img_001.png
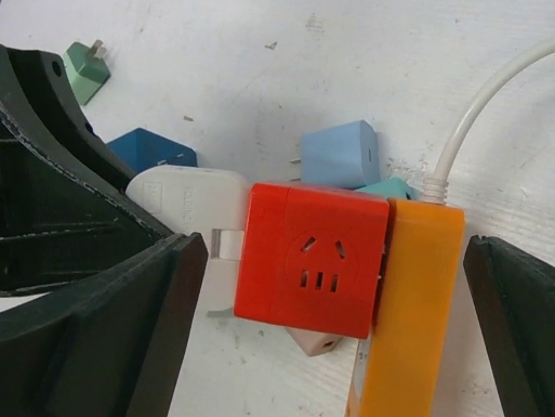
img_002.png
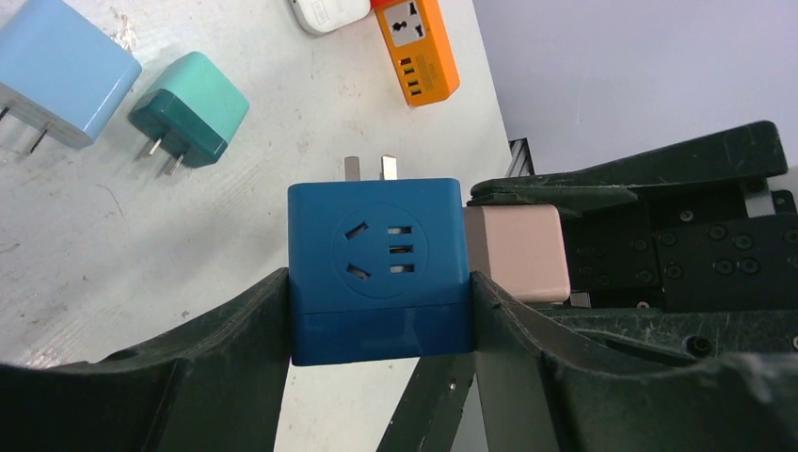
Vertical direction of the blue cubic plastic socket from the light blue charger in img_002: down
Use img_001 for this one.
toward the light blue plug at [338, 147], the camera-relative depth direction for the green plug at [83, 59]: closer
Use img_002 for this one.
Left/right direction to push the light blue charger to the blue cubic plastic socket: right.
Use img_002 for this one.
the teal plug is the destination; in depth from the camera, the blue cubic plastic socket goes farther
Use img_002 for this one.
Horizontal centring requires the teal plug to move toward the right.
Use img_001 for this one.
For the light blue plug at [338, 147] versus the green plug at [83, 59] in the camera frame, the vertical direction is down.
